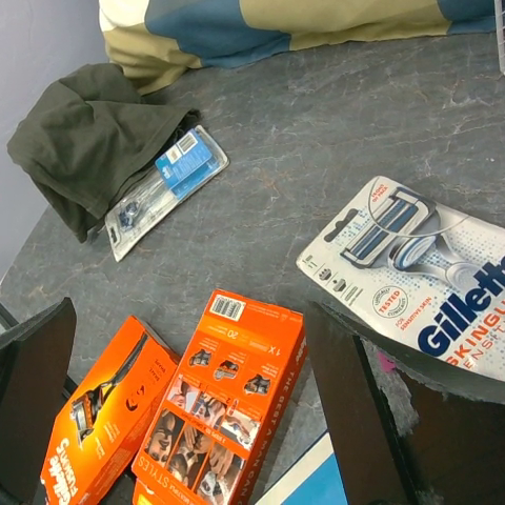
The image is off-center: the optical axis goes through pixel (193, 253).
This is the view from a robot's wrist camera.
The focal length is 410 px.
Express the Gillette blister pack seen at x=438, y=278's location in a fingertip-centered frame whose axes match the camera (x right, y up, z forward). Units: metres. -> (0.166, 0.004, 0.125)
